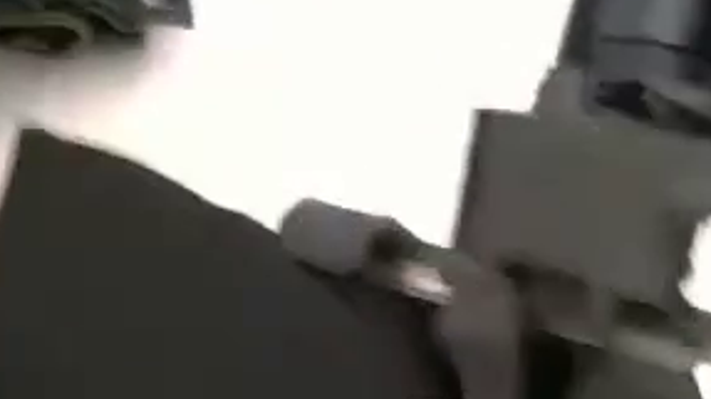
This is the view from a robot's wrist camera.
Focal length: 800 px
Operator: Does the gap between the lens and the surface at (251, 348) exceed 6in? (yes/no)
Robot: Yes.
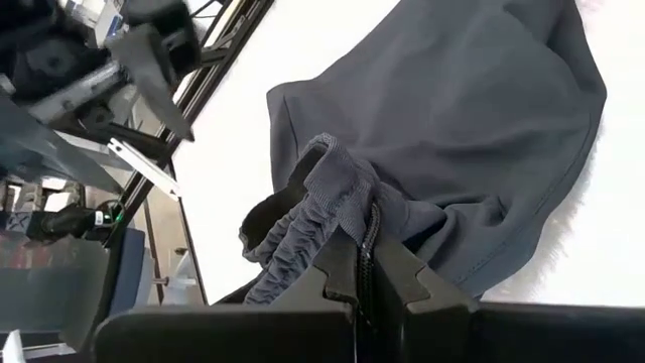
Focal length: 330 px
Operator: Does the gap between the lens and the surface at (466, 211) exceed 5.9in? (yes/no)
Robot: Yes.
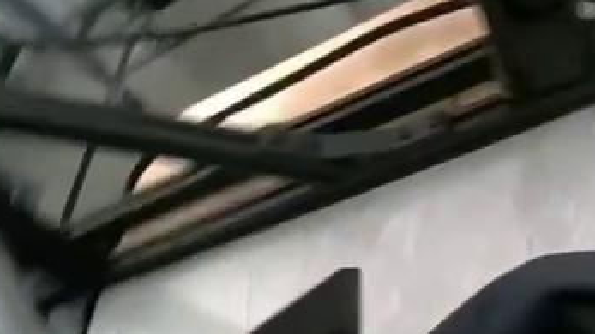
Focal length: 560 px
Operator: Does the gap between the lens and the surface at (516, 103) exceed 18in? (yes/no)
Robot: No.
